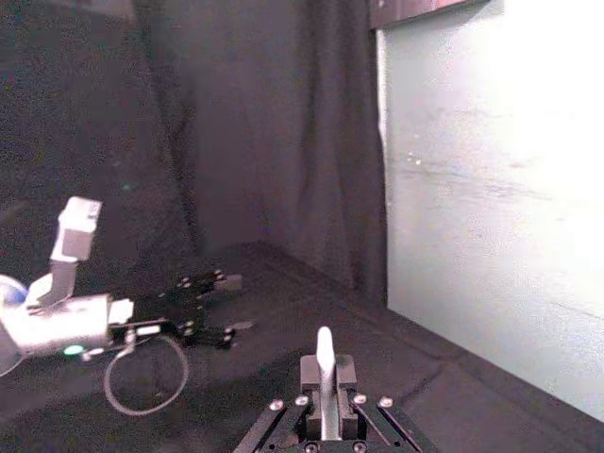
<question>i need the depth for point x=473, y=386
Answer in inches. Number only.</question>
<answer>17</answer>
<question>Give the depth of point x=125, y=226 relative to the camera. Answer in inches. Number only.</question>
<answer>31</answer>
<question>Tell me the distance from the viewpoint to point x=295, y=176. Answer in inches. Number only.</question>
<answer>36</answer>
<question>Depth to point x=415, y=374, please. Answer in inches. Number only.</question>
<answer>18</answer>
